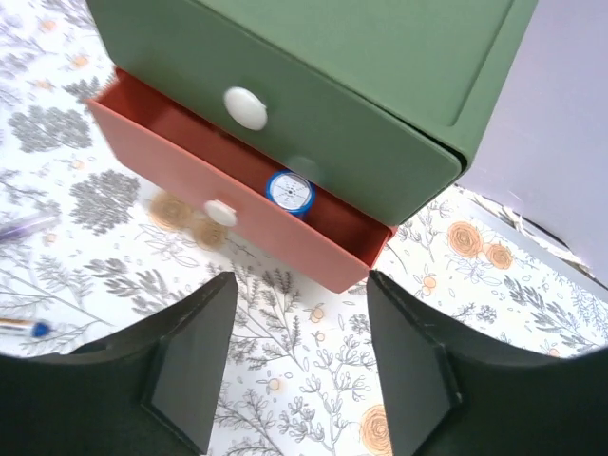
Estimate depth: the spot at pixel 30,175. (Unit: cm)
Around 32.8 cm.
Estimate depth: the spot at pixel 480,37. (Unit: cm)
Around 16.4 cm.
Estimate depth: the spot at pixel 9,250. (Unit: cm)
Around 30.2 cm.
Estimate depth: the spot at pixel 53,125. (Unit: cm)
Around 34.8 cm.
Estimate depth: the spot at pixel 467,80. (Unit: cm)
Around 15.3 cm.
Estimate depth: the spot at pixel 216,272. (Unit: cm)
Around 32.7 cm.
